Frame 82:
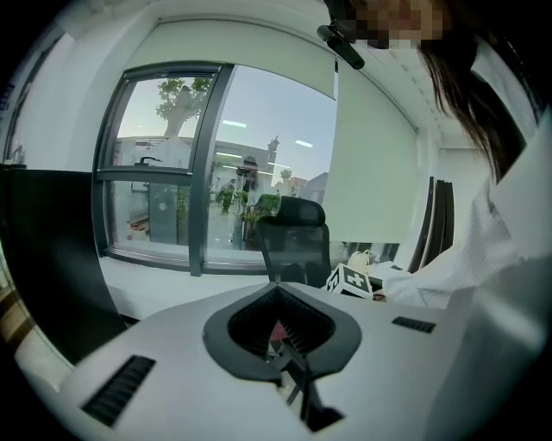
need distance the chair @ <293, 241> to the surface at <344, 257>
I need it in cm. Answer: 110.7
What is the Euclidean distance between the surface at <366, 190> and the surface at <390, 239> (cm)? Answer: 85.4
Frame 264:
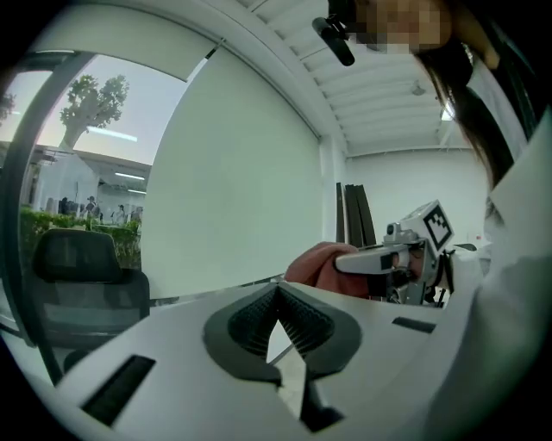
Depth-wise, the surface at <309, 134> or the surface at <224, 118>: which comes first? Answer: surface at <224, 118>
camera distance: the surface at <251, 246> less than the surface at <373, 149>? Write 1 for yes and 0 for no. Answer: 1
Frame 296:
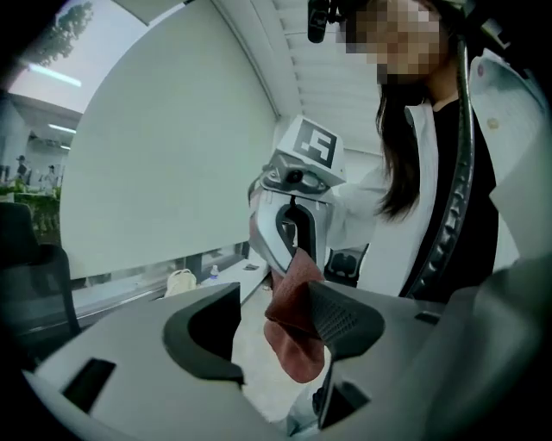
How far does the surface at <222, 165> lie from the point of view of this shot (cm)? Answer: 89.8
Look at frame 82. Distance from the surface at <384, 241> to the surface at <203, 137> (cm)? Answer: 198.2
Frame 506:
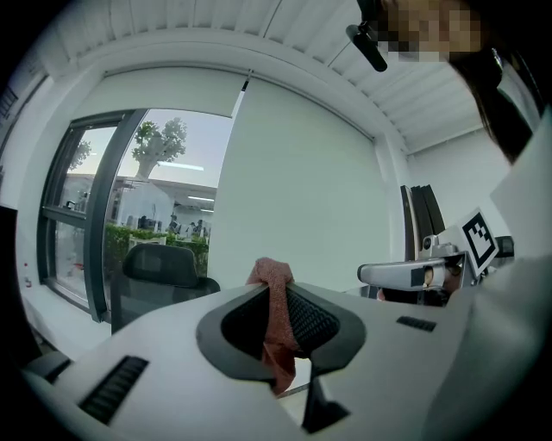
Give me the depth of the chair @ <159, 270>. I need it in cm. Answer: 43.2
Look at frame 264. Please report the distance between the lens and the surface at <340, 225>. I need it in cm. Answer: 159.9
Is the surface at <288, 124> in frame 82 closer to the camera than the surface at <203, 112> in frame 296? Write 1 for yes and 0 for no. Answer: 0
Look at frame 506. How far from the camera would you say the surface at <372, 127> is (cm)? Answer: 129.1
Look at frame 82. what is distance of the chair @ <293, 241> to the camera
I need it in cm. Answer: 73.9
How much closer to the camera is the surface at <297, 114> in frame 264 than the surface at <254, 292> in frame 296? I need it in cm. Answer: 27.0
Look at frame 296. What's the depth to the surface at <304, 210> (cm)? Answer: 15.7
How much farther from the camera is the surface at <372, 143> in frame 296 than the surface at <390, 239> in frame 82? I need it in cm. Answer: 77.9
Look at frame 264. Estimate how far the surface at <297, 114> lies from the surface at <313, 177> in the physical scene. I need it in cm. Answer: 81.6
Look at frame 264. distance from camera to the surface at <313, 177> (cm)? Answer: 151.4
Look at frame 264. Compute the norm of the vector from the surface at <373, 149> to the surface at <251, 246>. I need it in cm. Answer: 283.9
